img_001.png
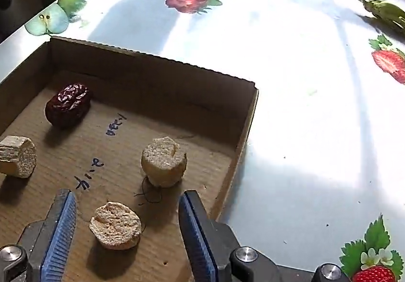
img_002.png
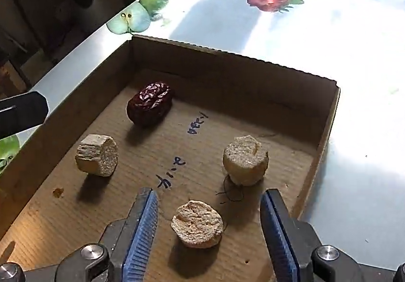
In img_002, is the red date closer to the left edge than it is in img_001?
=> no
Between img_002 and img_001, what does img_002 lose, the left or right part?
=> right
